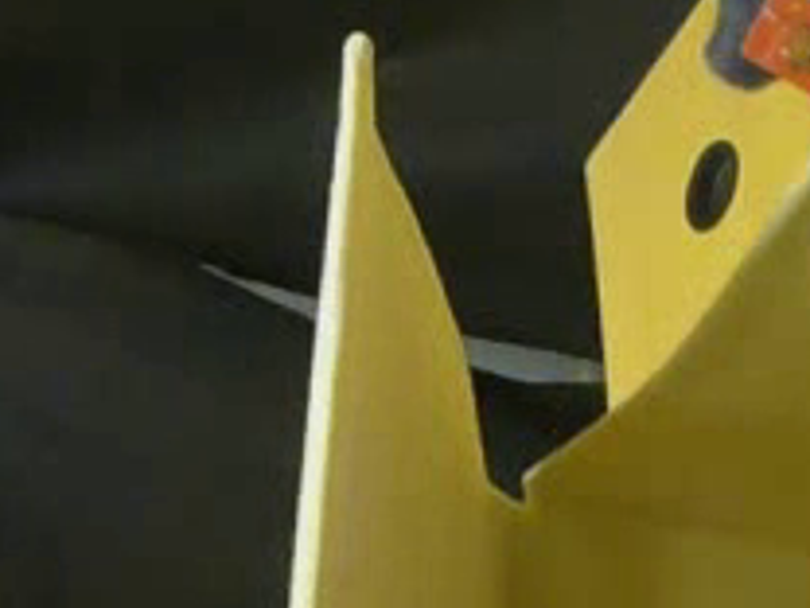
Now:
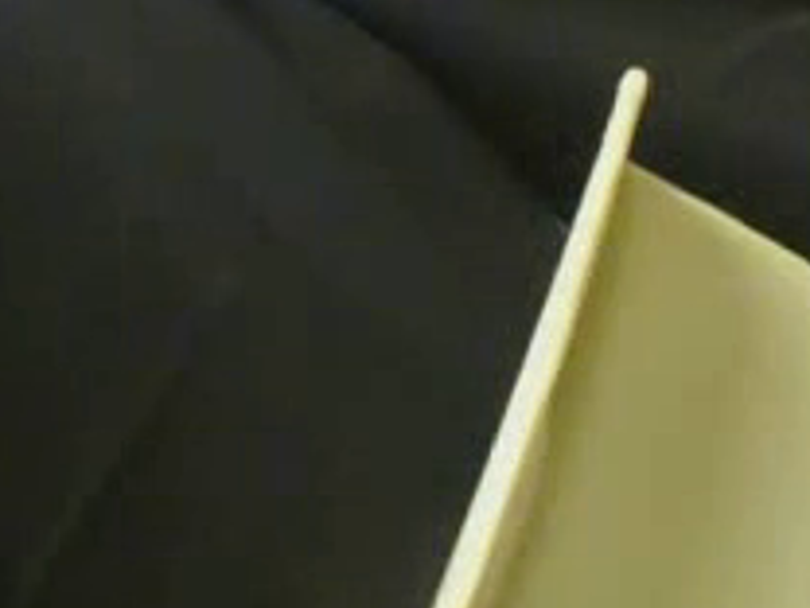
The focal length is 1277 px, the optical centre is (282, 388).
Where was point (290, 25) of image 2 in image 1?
out of view
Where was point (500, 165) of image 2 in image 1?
[223, 284]
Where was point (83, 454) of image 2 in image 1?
out of view
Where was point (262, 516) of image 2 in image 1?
out of view
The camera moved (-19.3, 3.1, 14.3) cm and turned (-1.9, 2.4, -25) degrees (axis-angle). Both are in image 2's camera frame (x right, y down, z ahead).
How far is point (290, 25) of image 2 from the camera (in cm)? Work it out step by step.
In image 1: out of view, so can't triangulate
Depth: about 84.3 cm
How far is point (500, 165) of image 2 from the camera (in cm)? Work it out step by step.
In image 1: (223, 284)
Lens distortion: too large to triangulate
Depth: about 89.2 cm
